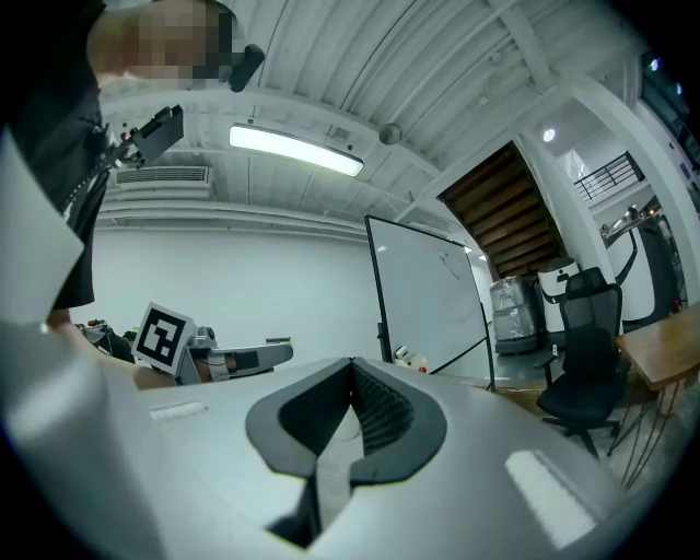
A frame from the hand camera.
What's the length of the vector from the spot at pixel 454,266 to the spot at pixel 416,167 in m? around 1.42 metres
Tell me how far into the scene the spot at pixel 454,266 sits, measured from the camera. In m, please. around 1.18 metres
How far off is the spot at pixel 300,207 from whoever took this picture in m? around 2.27 metres
